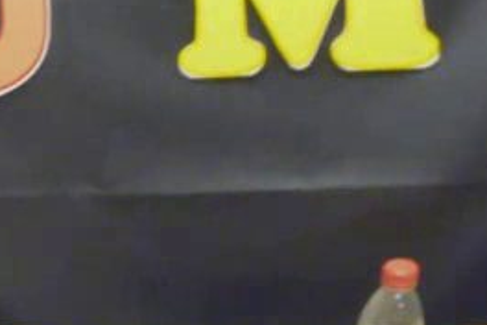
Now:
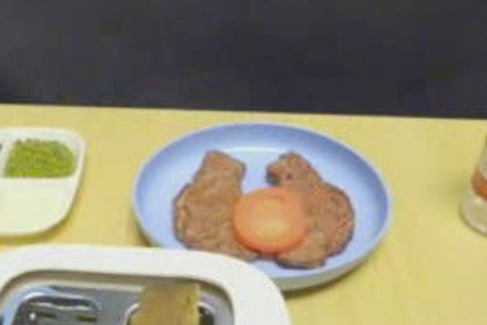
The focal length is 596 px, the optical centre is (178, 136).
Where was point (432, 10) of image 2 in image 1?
[352, 241]
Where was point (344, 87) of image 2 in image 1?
[281, 310]
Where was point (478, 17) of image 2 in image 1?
[396, 242]
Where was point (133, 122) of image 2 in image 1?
out of view
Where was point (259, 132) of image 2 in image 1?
out of view
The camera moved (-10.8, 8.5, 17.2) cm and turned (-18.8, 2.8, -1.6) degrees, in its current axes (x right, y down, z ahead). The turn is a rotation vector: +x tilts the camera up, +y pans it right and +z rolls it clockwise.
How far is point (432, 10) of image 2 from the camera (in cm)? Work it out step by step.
Same point in image 1: (352, 241)
Lens distortion: too large to triangulate
Depth ≈ 68.7 cm
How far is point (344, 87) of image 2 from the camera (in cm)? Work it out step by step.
Same point in image 1: (281, 310)
Lens distortion: too large to triangulate
Depth ≈ 75.9 cm
